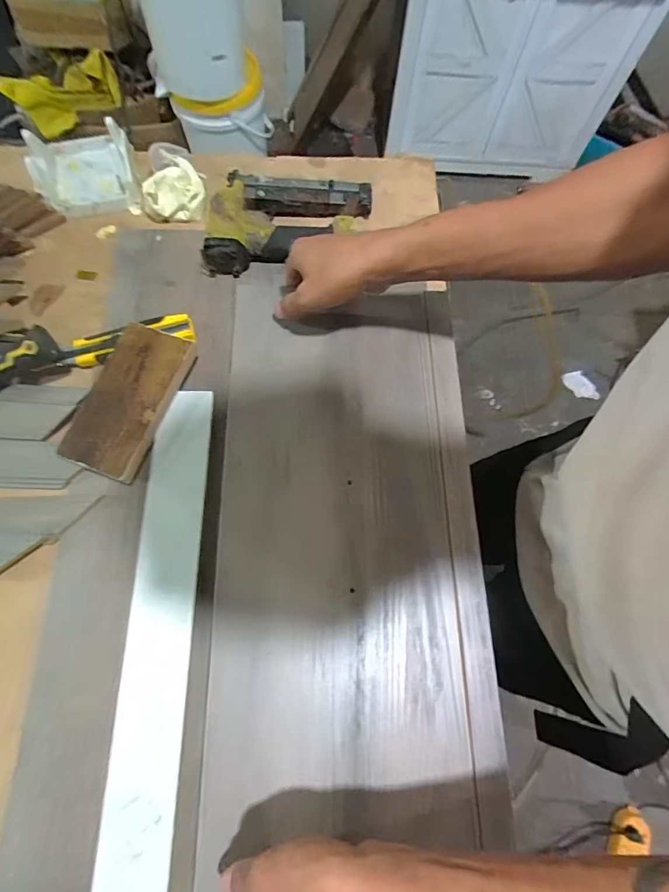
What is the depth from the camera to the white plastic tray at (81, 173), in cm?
53.3
